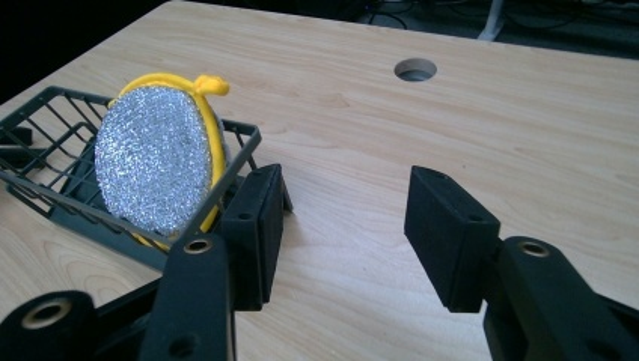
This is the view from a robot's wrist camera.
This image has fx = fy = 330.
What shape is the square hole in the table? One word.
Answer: Round
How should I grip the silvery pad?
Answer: Close the jaws gently on its two opposite sides and lift it straight up, clear of the rack.
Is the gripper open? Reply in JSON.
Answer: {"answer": "yes"}
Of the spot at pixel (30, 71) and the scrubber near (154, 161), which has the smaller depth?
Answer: the scrubber near (154, 161)
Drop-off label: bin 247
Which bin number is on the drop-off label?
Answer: Bin 247
